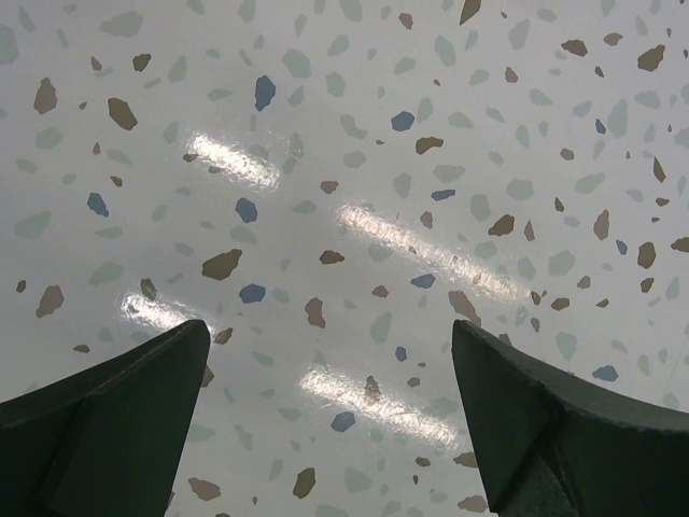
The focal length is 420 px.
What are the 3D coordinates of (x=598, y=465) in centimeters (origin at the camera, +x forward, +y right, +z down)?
(6.3, 3.8, 3.1)

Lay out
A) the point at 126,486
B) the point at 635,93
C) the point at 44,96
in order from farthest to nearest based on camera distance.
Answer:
the point at 635,93 > the point at 44,96 > the point at 126,486

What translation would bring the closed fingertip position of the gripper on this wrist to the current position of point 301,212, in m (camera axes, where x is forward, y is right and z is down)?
(0.114, -0.023, -0.055)

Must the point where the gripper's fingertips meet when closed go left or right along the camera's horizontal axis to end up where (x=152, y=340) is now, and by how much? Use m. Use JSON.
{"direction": "left", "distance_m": 0.049}

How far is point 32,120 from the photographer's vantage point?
0.789 feet

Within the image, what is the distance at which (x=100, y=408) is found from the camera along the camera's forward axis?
84 millimetres

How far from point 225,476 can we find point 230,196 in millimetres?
173

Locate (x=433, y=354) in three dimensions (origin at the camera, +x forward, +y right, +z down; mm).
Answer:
(274, 53, 61)

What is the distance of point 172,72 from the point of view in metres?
0.25

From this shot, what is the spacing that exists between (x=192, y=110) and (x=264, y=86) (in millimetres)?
46

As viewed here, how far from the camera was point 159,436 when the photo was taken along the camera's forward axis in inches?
4.31

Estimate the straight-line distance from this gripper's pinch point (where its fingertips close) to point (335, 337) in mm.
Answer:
120

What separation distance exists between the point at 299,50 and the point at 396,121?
0.07 metres

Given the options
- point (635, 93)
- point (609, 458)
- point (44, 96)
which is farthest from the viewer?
point (635, 93)

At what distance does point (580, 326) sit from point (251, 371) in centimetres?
22.3

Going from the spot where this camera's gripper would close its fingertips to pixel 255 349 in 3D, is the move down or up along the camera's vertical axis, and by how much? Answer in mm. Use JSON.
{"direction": "down", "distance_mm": 30}

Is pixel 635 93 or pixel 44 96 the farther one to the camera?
pixel 635 93

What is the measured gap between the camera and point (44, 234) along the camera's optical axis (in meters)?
0.24

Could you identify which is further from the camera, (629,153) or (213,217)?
(629,153)

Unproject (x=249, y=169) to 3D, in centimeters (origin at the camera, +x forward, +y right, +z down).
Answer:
(25.7, -6.3, -5.7)

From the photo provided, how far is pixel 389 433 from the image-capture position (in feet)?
0.89

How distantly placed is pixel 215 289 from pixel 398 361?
0.406 ft

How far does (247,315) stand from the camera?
0.26 meters

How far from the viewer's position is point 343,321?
0.873 ft

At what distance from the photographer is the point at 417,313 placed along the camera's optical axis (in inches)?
10.72

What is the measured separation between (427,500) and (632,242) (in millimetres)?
226
